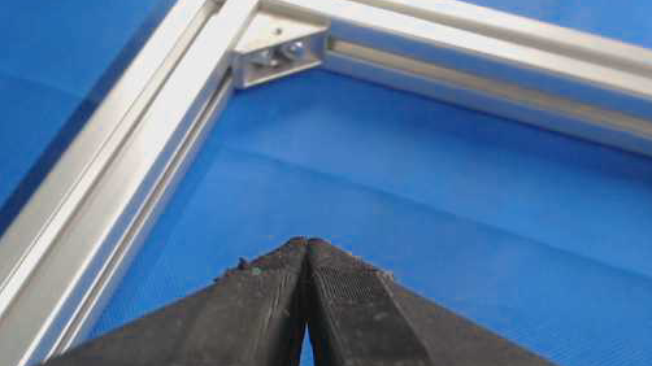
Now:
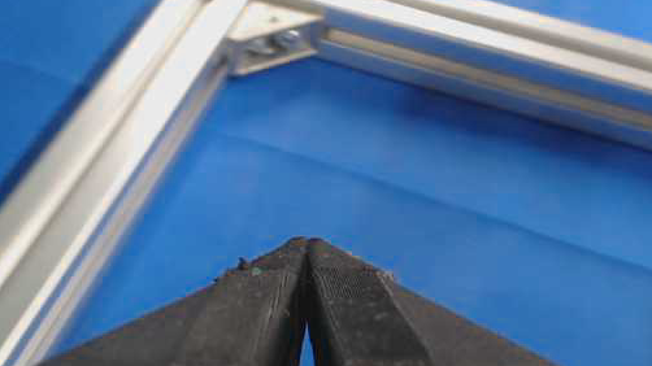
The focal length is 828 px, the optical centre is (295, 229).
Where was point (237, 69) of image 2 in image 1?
[242, 81]
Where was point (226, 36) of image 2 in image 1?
[231, 49]
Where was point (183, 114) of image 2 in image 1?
[190, 127]
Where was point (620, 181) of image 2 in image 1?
[623, 186]
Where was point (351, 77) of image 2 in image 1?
[354, 87]
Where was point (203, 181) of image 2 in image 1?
[210, 193]
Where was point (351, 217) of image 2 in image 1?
[358, 227]
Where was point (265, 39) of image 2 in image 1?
[270, 51]
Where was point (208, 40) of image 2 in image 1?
[213, 53]
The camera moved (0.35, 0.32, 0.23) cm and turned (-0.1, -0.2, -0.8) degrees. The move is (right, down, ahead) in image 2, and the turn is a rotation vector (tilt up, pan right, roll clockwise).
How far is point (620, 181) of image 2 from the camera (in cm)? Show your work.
Match in image 1: (623, 186)
Lens distortion: small
With the camera's turn undone = (623, 186) rotated by (0.1, 0.2, 0.8) degrees = (627, 189)
Shift in y = 189 - 181 = 8 px, too small to triangulate
Estimated depth ≈ 31.4 cm
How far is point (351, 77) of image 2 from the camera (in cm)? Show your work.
Match in image 1: (354, 87)
Lens distortion: small
With the camera's turn undone = (354, 87) rotated by (0.1, 0.2, 0.8) degrees = (359, 86)
Shift in y = 86 - 77 = 9 px, too small to triangulate
Estimated depth ≈ 33.7 cm
